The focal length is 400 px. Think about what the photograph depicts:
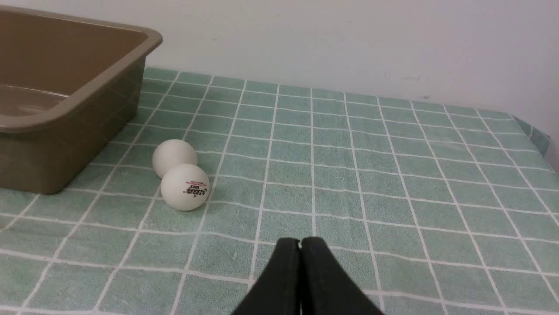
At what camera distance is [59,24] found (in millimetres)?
443

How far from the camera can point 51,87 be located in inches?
18.83

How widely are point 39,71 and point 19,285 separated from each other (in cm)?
30.3

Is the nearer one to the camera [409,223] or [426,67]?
[409,223]

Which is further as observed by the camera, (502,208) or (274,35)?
(274,35)

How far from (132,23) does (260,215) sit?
0.367 meters

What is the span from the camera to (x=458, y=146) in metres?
0.490

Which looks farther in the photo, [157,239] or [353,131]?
[353,131]

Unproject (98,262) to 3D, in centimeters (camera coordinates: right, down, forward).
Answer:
(-13.8, 7.1, 28.9)

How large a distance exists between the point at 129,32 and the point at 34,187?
0.200m

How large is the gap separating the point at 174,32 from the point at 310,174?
303mm

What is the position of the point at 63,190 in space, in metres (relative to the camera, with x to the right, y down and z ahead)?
(-0.196, 0.023, 0.348)

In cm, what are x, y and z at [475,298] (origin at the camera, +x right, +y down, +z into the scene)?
(14.3, 10.2, 30.4)

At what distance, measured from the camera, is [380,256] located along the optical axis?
328mm

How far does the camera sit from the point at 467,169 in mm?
451

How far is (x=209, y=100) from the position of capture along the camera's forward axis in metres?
0.518

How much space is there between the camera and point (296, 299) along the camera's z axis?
0.277 ft

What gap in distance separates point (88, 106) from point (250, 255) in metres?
0.184

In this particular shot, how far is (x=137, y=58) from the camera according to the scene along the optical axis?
0.373m

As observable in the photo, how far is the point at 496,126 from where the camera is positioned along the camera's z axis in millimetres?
549

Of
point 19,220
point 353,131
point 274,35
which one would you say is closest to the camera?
point 19,220

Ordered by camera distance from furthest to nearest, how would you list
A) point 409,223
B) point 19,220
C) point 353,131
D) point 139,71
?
point 353,131 > point 139,71 > point 409,223 > point 19,220

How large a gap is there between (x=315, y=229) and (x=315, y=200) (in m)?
0.040
